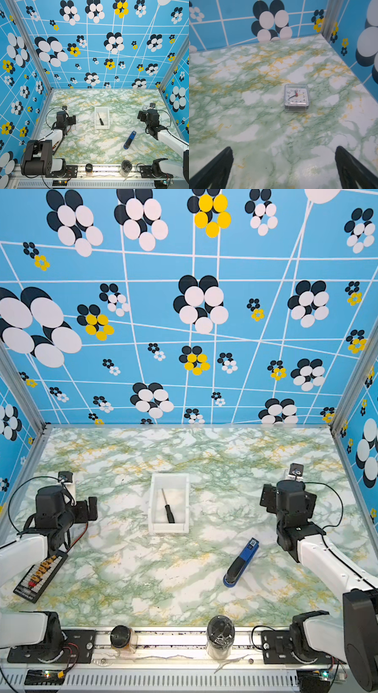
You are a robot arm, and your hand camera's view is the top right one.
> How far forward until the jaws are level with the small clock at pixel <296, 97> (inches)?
about 5.8 in
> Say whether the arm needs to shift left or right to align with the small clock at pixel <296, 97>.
right
